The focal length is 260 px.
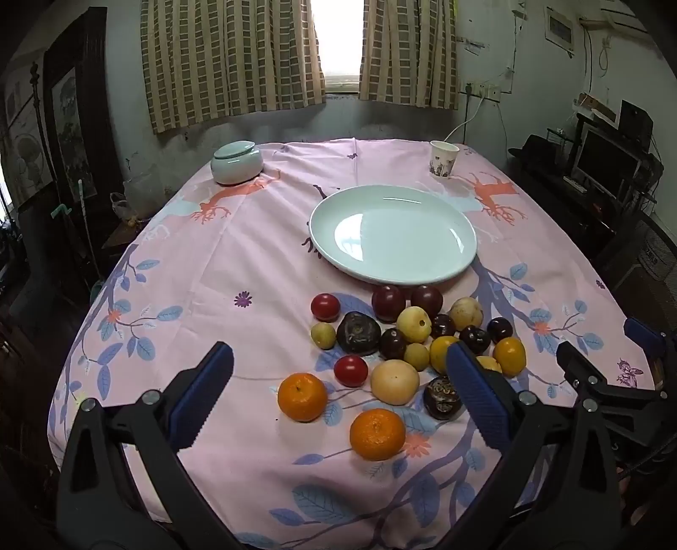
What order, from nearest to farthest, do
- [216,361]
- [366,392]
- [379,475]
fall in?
1. [216,361]
2. [379,475]
3. [366,392]

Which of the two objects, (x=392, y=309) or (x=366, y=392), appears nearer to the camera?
(x=366, y=392)

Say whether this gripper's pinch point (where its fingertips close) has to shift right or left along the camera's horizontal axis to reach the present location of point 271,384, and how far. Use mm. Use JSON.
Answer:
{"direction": "left", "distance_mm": 67}

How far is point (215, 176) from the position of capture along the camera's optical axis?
1.886 feet

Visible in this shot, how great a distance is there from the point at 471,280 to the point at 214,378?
339mm

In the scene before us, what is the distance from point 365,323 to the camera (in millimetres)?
269

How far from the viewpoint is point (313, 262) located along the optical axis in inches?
14.61

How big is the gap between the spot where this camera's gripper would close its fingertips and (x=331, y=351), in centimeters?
14.5

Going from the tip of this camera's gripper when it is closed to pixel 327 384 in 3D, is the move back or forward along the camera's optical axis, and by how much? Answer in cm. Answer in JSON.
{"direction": "forward", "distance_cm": 10.6}

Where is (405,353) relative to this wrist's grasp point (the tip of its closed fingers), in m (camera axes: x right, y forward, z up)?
(0.067, 0.111, -0.049)

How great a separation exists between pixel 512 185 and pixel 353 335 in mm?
598

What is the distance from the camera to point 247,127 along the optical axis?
1.124 m

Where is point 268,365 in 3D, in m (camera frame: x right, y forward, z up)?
(-0.073, 0.254, -0.103)

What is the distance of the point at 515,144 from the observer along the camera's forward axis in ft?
3.695

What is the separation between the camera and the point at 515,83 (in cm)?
89.7

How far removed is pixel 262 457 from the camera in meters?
0.178

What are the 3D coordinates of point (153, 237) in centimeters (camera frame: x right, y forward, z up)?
(-36.7, 42.0, 6.2)

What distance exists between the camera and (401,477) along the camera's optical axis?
157 mm

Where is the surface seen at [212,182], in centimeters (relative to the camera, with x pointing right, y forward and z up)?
(-33.1, 60.0, 22.4)

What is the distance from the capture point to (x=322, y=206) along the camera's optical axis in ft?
1.388

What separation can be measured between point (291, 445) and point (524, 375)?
257 mm

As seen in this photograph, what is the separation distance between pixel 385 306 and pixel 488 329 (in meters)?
0.129

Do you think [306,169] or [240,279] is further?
[306,169]

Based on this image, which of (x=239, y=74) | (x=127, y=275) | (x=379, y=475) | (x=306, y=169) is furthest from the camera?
(x=239, y=74)

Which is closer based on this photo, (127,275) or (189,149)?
(127,275)

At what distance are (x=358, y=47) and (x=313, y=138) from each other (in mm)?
540

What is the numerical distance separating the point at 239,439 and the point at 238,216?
39.1 cm
